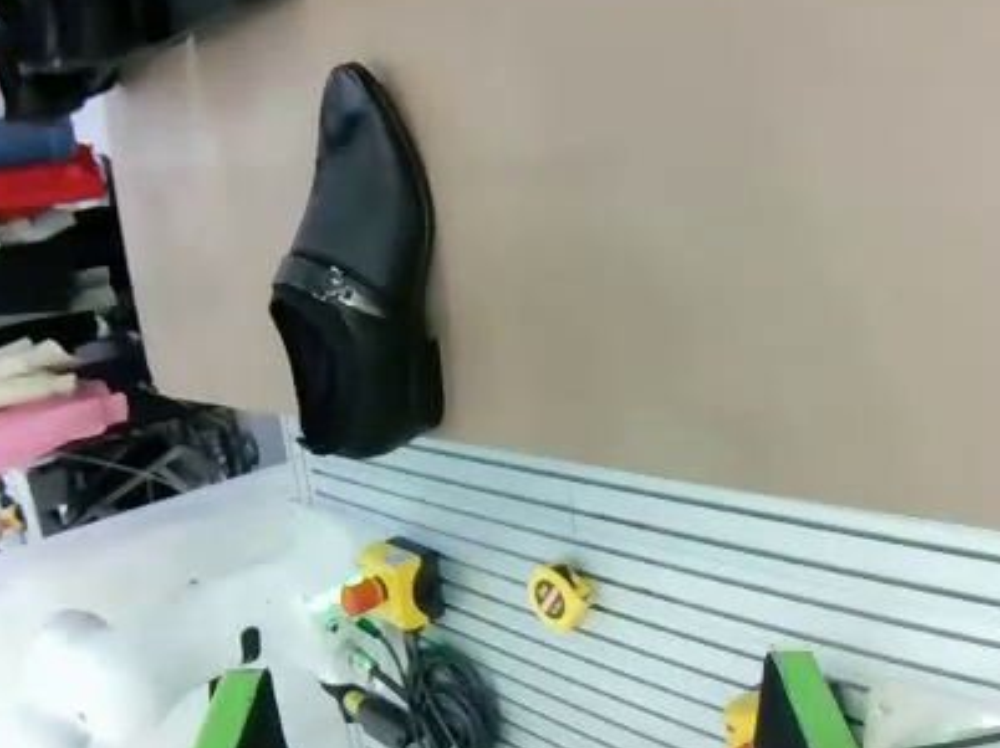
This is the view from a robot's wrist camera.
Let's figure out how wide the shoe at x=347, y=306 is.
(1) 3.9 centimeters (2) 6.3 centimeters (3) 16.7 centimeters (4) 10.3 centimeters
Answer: 4
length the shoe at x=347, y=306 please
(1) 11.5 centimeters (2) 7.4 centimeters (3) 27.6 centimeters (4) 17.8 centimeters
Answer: 3
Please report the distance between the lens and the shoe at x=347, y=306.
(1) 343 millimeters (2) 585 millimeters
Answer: 2
